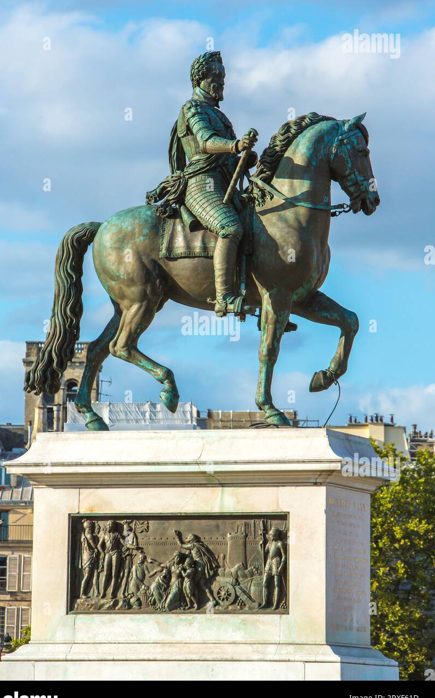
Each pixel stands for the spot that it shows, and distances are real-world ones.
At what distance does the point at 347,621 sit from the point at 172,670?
1948 millimetres

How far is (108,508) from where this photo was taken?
56.0 ft

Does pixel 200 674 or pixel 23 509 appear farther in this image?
pixel 23 509

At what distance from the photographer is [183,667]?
53.1 ft

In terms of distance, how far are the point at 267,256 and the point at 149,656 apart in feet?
14.5

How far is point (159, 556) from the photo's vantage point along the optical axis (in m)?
16.8

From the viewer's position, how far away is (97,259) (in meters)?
18.2

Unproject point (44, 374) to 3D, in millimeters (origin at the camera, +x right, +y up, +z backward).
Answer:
(-1952, -288, -18132)

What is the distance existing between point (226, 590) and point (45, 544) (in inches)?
81.2

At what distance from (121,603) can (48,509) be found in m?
1.31

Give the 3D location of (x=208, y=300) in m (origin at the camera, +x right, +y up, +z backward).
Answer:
(-0.10, 0.54, -17.74)

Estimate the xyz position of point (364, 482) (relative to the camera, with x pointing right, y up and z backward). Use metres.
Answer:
(1.57, -1.42, -17.21)

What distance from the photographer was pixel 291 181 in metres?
17.4

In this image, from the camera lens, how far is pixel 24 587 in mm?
72257

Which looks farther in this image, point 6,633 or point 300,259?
point 6,633

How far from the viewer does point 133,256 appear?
17764 mm

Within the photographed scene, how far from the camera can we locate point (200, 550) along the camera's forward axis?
1665 cm

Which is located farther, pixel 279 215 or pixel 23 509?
pixel 23 509

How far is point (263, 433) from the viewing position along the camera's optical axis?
16719mm

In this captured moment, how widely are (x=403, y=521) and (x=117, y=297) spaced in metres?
32.8

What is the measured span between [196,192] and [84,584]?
4393 millimetres
